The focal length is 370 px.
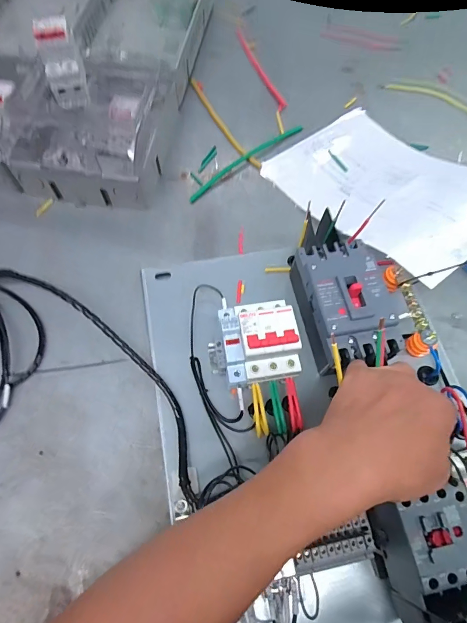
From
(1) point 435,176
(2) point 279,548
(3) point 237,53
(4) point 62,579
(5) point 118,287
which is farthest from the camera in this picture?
(3) point 237,53

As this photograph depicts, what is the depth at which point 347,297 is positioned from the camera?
368 millimetres

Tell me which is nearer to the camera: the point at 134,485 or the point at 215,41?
the point at 134,485

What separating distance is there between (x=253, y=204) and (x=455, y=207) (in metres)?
0.254

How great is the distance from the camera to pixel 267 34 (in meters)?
0.675

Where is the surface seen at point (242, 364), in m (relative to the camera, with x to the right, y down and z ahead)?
(0.009, 0.051, 0.361)

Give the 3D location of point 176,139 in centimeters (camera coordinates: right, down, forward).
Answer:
(-8.6, -25.9, 56.0)

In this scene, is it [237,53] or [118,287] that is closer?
[118,287]

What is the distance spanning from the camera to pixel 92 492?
0.357 m

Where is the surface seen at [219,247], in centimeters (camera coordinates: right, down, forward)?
(-1.7, -8.2, 47.7)

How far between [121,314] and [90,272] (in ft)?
0.312

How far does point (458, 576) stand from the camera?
0.256 meters

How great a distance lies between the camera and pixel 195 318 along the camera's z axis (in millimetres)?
419

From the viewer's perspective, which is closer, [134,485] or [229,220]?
[134,485]

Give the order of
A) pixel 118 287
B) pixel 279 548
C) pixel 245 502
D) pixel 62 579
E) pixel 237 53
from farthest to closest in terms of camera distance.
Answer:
pixel 237 53
pixel 118 287
pixel 62 579
pixel 245 502
pixel 279 548

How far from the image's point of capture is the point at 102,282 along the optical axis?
46.1cm

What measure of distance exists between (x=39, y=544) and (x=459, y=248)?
20.75 inches

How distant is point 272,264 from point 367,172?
21.2 centimetres

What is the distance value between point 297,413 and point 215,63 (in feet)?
1.965

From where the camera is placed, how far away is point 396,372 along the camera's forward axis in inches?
11.87

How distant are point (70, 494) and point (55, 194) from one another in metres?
0.370

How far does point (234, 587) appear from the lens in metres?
0.212

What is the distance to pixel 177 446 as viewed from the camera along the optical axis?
1.205 feet
